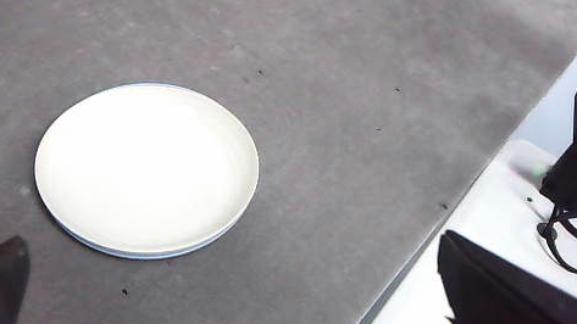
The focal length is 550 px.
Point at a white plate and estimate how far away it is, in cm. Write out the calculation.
Position in the image: (146, 169)
Edges: (35, 171), (258, 171)
Span in the image = 258 - 35 = 223 px
Physical span ≈ 20.7 cm
Depth = focal length * physical span / span in the image = 550 * 20.7 / 223 = 51.1 cm
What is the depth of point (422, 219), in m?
0.545
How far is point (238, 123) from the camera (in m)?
0.578
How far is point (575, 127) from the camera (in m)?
0.516
